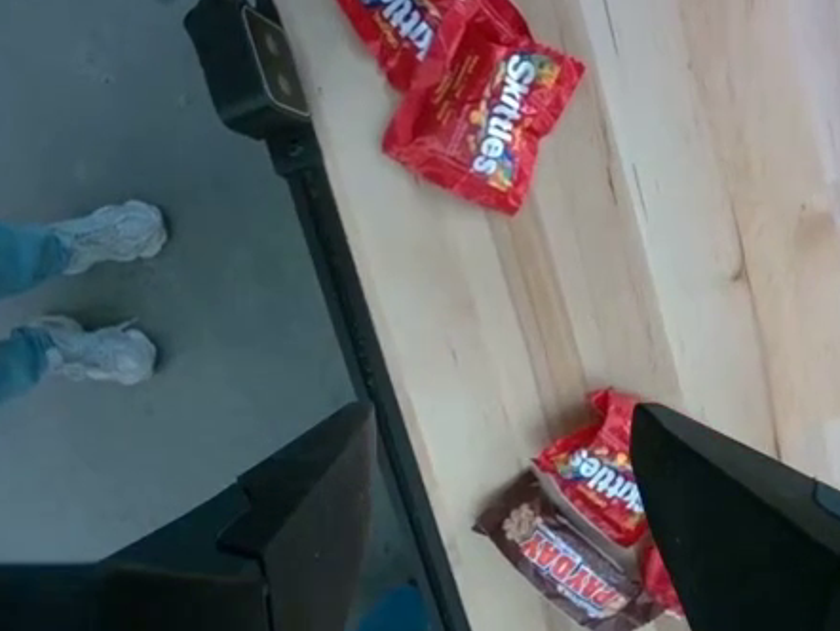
Rejecting the object shown higher in the frame, which of the brown candy at pixel 576,576 or the red pack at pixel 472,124 would be chosen? the brown candy
Which way must the camera pan, left or right, for the brown candy at pixel 576,576 to leave the frame without ever passing the middle? left
Suppose the brown candy at pixel 576,576 and a cup placed at the exact middle of the image trade positions. Which way does the brown candy at pixel 576,576 travel, left or right? left
